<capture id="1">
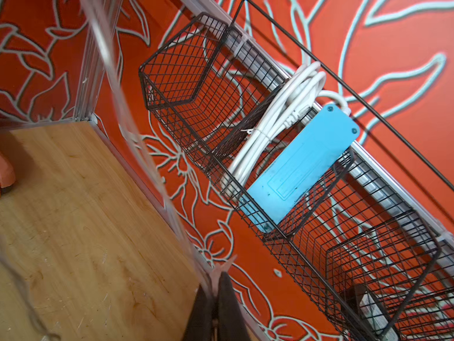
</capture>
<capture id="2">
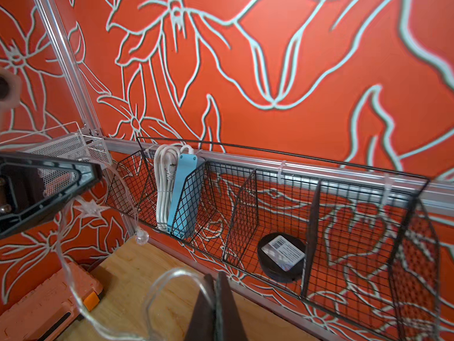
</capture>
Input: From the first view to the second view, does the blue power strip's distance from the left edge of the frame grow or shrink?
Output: shrink
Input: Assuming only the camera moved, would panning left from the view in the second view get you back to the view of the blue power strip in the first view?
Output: yes
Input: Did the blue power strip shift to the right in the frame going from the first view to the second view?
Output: no
